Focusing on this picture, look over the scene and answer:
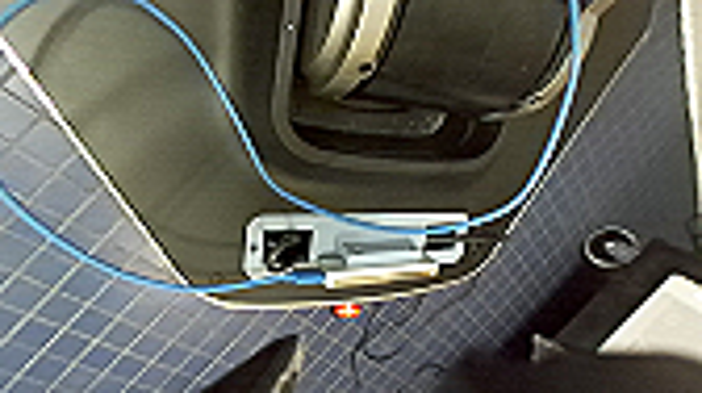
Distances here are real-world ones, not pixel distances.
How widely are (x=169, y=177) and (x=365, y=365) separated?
2.622 feet

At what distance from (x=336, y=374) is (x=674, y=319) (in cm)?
80.2

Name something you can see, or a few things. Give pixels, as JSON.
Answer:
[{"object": "blue cable", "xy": [344, 219]}]

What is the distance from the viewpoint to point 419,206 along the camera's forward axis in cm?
34.6

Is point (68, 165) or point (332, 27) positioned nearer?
point (332, 27)

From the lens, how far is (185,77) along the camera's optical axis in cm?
23.3

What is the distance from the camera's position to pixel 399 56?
0.664ft

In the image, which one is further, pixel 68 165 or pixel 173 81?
pixel 68 165

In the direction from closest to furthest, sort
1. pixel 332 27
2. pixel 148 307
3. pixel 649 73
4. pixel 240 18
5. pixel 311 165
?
pixel 332 27 → pixel 240 18 → pixel 311 165 → pixel 148 307 → pixel 649 73

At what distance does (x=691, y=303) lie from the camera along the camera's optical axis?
2.858ft

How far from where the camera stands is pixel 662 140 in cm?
108.9

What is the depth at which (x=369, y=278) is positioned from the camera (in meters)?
0.304

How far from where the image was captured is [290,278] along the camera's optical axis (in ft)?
0.925

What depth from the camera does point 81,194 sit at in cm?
52.2

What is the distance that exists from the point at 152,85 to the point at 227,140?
0.055 m

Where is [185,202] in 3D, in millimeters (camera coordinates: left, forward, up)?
(110, 257, 3)

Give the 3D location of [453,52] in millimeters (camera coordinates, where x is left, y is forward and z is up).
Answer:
(-61, 212, 88)

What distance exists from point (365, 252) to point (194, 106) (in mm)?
166
